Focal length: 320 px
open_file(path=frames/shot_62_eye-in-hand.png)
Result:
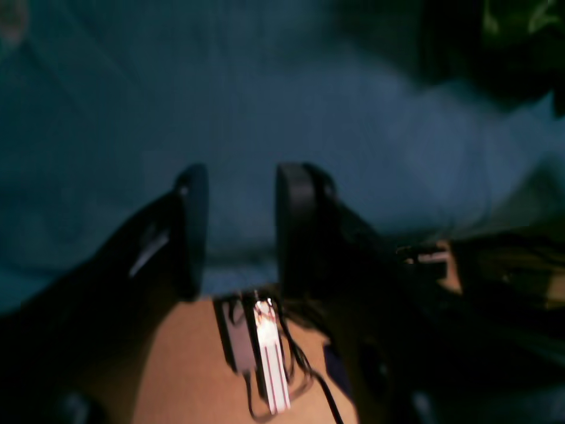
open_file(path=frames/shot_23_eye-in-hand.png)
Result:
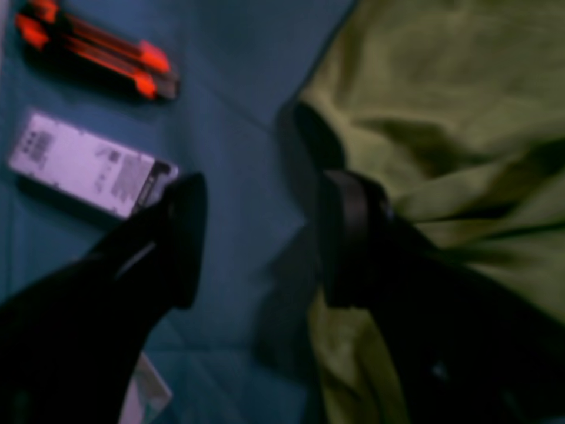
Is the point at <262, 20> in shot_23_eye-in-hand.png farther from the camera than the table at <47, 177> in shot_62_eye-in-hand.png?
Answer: yep
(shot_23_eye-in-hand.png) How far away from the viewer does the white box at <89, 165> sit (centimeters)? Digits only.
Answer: 22.0
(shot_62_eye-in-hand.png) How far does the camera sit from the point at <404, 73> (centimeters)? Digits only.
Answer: 26.1
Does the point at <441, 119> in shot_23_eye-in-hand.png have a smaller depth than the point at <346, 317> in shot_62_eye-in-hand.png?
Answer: nope
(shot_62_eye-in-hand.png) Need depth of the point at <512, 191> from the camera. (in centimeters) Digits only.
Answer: 28.4
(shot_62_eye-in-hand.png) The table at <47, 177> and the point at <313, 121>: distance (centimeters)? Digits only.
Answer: 18.0
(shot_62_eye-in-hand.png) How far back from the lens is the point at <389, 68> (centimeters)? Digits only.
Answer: 25.7
